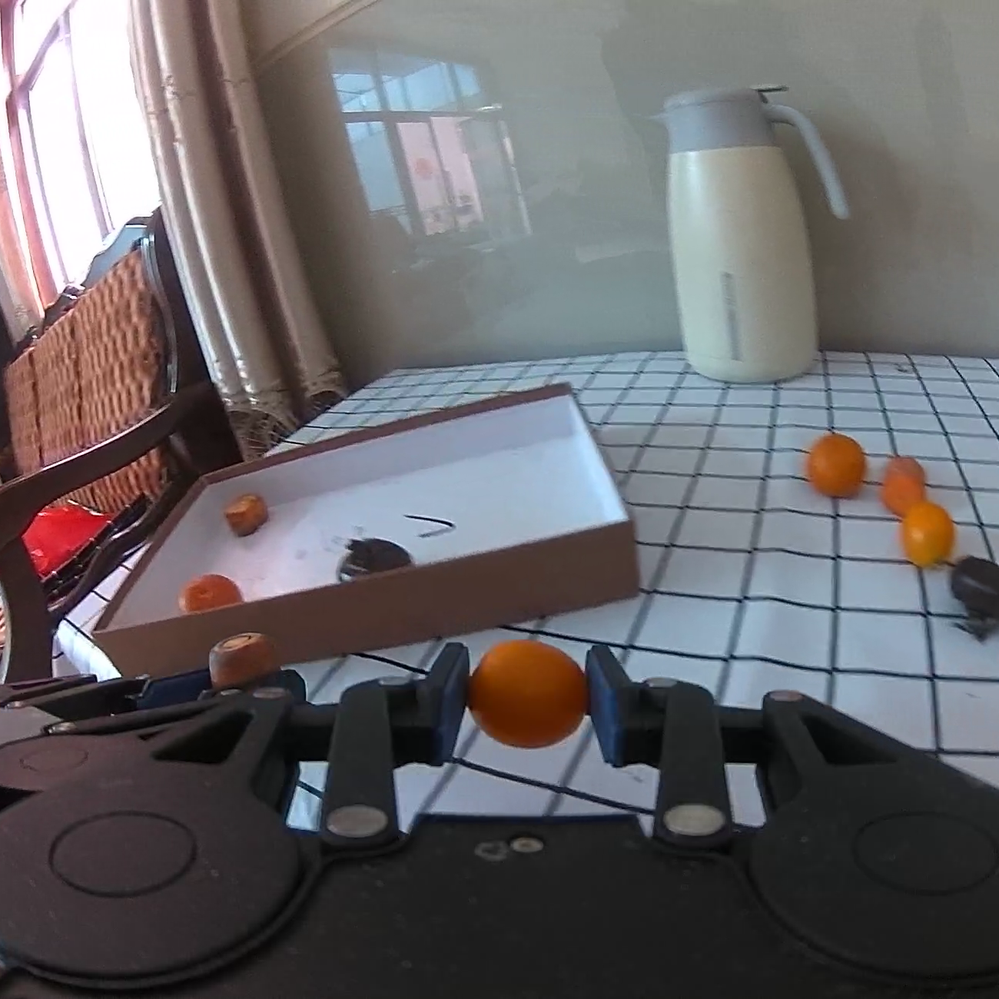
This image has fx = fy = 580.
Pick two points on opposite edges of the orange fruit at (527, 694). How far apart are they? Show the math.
Actual span ≈ 2.6 cm
Edges: (527, 640), (527, 748)
Span in pixels = 748 - 640 = 108 px
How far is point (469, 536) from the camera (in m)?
0.36
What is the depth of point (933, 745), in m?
0.16
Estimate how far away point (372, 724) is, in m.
0.08
